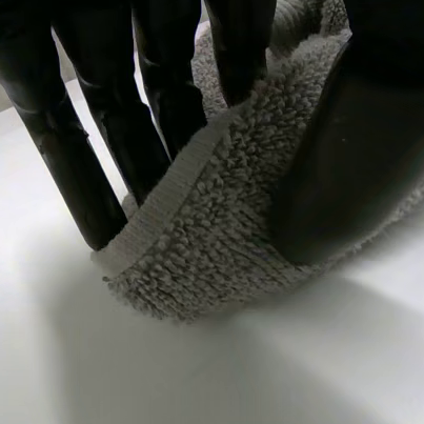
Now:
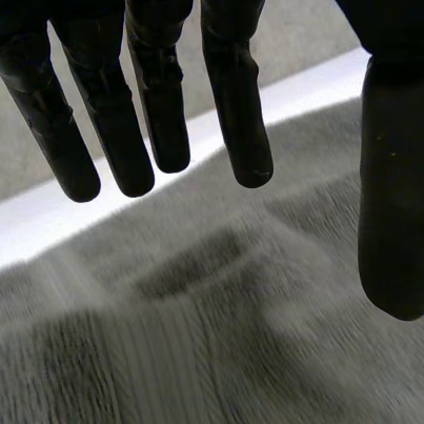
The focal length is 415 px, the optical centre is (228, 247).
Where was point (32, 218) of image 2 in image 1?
out of view
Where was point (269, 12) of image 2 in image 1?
out of view
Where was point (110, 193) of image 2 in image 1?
[19, 142]
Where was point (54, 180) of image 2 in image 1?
out of view
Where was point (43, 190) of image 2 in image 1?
out of view
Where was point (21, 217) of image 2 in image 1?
out of view
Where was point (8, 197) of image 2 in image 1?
out of view
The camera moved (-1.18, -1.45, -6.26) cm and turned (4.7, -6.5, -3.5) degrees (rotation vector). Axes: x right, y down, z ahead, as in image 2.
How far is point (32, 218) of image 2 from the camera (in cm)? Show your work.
In image 1: out of view, so can't triangulate
Depth by eye: about 49.2 cm
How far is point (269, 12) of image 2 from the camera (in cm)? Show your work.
In image 1: out of view, so can't triangulate
Depth by eye: about 69.5 cm
